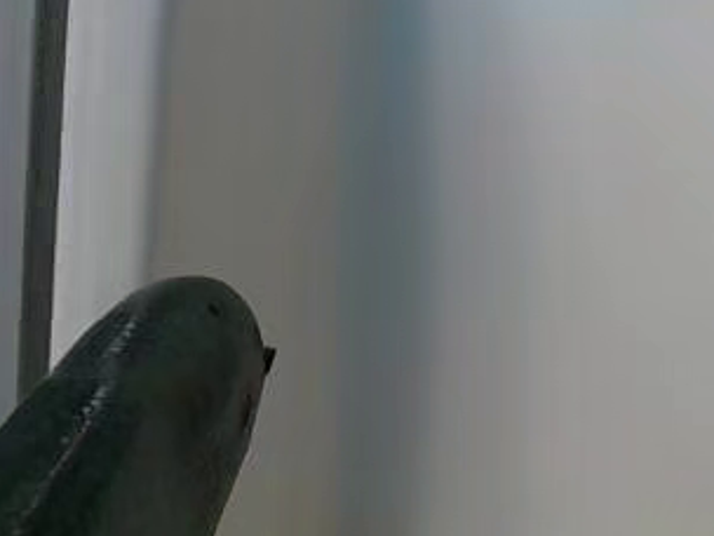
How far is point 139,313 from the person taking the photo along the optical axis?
0.283 ft

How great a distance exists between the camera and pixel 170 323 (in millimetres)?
86

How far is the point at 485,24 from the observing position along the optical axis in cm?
19.5

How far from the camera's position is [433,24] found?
0.196 meters

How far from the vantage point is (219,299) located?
95 mm

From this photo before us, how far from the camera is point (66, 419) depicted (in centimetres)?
7.1

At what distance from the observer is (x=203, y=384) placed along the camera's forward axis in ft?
0.282

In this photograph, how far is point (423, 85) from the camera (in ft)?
0.646

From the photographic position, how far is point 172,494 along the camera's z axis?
0.077 metres
